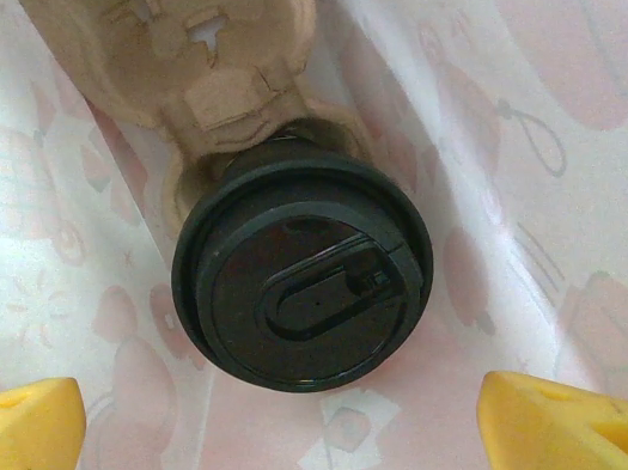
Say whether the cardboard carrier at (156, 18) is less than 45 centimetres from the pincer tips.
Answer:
yes
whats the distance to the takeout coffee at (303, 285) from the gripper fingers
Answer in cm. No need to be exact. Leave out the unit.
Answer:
5
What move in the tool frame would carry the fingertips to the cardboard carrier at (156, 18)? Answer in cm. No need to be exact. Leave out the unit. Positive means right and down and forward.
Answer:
(-6, -7, 17)
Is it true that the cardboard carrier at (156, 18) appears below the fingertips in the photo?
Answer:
no
